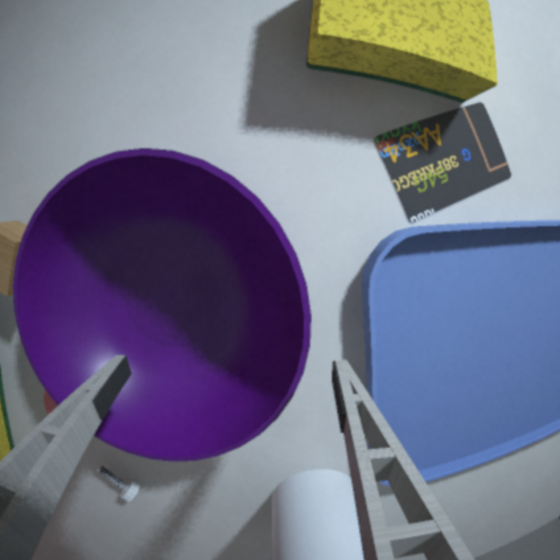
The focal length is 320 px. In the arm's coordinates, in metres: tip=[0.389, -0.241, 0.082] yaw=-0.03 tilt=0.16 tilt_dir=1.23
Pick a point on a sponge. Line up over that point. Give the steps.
Sponge: pixel (406, 36)
Spot straight below the gripper: (239, 321)
Error right in the image ≈ 0.082 m
Error up in the image ≈ 0.151 m
Image right, in the arm's axes = (cos(yaw), sin(yaw)) = (cos(-0.03), sin(-0.03)) = (1.000, -0.030)
Image up, in the arm's axes = (-sin(yaw), cos(yaw)) = (0.030, 1.000)
Move = error right * image right + error up * image up = 0.082 * (1.000, -0.030) + 0.151 * (0.030, 1.000) = (0.087, 0.149) m
New position = tip + move = (0.389, -0.241) + (0.087, 0.149) = (0.476, -0.092) m
Distance to move = sqrt(0.087^2 + 0.149^2) = 0.173 m
Lined up before the move (within 0.02 m)? 0.173 >= 0.02, so no
